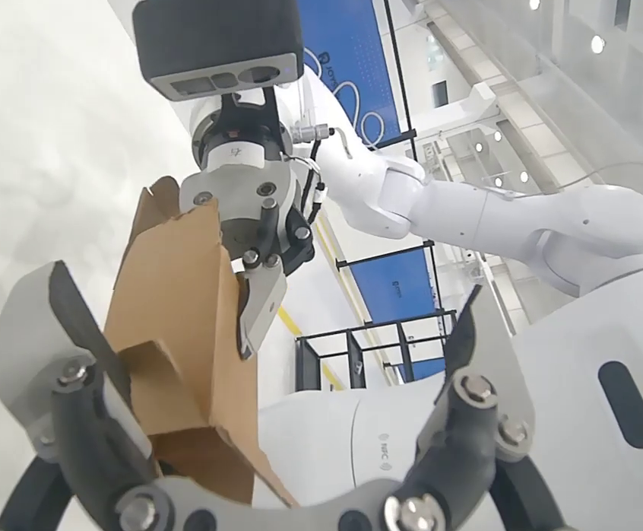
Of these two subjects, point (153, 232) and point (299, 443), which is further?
point (299, 443)

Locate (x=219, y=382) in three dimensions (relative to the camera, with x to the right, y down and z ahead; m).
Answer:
(-0.039, 0.045, 0.136)

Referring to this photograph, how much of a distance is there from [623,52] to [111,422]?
18.815ft

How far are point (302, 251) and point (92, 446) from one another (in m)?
0.153

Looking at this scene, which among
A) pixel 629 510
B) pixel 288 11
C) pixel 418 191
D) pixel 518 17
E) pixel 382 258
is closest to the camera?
pixel 288 11

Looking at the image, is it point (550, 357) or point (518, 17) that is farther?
point (518, 17)

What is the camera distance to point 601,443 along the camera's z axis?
0.968 feet

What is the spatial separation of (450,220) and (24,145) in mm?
494

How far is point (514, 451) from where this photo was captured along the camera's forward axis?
79 millimetres

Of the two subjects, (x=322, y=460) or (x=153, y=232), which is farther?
(x=322, y=460)

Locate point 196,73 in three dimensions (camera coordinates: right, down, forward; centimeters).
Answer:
(-5.0, -7.8, 14.2)

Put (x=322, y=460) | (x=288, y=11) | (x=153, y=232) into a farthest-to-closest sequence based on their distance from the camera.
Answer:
1. (x=322, y=460)
2. (x=153, y=232)
3. (x=288, y=11)

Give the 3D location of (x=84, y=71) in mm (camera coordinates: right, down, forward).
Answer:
(-278, -229, 396)

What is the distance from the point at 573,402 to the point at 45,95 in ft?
1.894

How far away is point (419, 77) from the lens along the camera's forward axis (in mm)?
5646

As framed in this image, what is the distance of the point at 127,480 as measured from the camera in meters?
0.061

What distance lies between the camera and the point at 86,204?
14.32 inches

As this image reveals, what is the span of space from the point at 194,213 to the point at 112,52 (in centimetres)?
42.2

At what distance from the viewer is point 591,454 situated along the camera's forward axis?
0.296m

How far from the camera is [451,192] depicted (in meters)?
0.507

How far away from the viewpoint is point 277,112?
0.240 meters

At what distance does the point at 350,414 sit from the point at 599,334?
0.908ft

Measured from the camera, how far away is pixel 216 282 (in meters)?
0.156
